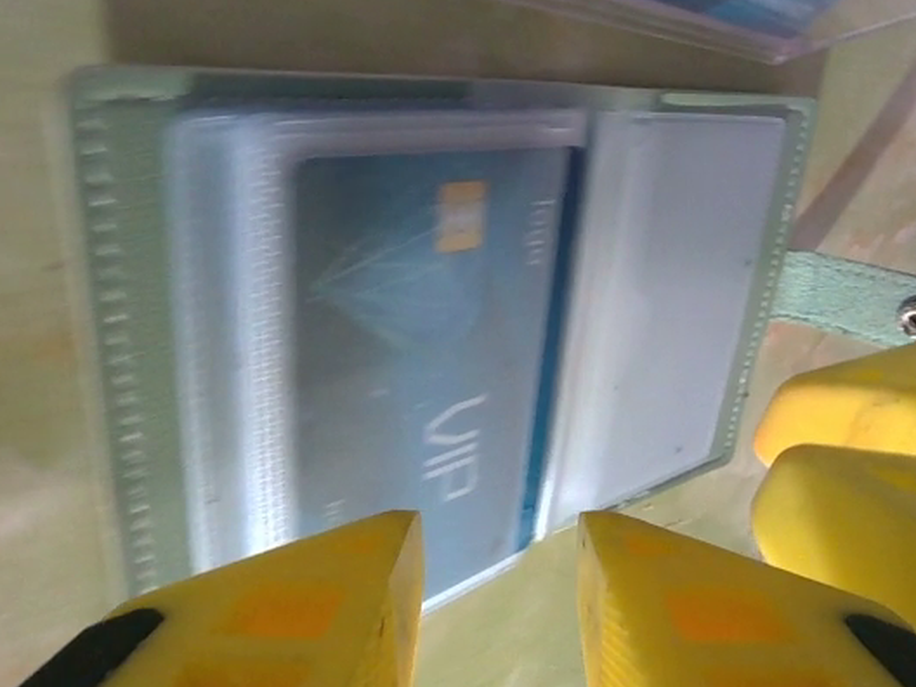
Prompt: The card holder located at <682, 309> is the destination. Which way should the blue credit card located at <424, 344> be pushed: left or right?
Response: right

Prompt: up or down in the image to move the gripper away from the blue credit card located at <424, 344>?
Response: down

